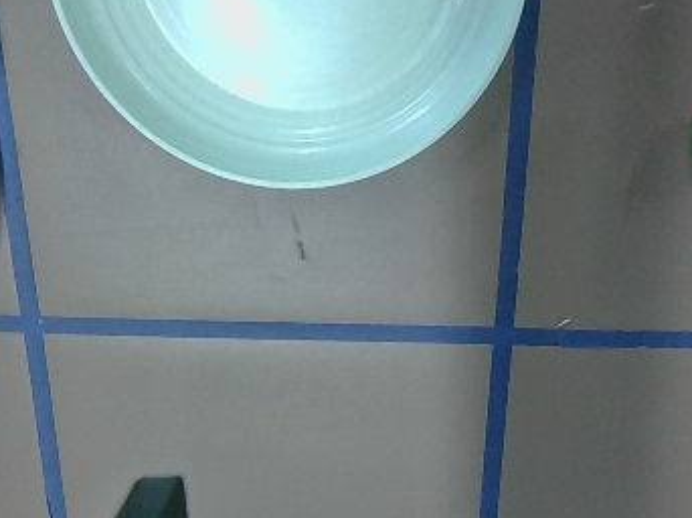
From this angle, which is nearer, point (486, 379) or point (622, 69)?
point (622, 69)

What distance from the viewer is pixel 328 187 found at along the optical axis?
1.468 ft

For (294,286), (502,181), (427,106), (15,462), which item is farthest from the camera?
(15,462)

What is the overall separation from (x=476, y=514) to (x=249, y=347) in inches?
6.18

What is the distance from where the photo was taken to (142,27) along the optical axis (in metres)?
0.412

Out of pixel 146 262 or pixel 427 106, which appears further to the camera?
pixel 146 262

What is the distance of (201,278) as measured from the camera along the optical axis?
1.541 ft

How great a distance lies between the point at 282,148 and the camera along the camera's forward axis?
42.3cm

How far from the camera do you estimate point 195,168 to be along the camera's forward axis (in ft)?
1.469

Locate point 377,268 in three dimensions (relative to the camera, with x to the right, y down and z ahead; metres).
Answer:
(0.015, 0.004, 0.462)

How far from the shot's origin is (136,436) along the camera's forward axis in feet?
1.668

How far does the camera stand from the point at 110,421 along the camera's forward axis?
0.506 meters

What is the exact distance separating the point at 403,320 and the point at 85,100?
0.599 ft

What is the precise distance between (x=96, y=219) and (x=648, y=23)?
271mm

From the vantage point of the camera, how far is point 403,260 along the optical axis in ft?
1.507

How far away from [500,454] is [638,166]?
0.169m

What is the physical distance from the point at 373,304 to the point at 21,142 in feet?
0.597

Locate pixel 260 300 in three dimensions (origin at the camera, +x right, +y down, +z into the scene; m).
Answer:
(-0.042, 0.021, 0.473)

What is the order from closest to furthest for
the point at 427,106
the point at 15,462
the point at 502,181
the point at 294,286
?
the point at 427,106, the point at 502,181, the point at 294,286, the point at 15,462

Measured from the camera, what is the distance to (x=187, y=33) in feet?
1.364

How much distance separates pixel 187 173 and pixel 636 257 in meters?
0.218

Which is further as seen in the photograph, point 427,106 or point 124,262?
point 124,262

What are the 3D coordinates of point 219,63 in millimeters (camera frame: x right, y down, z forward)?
(-55, -86, 420)
